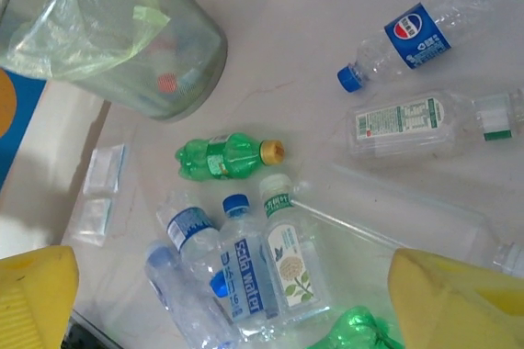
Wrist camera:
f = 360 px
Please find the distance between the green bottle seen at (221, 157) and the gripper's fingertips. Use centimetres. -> My estimate: 36.5 cm.
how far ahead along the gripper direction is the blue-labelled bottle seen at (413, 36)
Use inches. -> The blue-labelled bottle seen at (413, 36): 11.7 in.
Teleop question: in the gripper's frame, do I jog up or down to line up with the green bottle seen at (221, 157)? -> Move the gripper down.
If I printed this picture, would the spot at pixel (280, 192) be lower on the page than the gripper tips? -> No.
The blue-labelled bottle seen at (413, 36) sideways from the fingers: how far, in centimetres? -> That's 18.1 cm right.
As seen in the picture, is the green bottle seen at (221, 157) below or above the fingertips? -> The green bottle seen at (221, 157) appears above the fingertips in the picture.
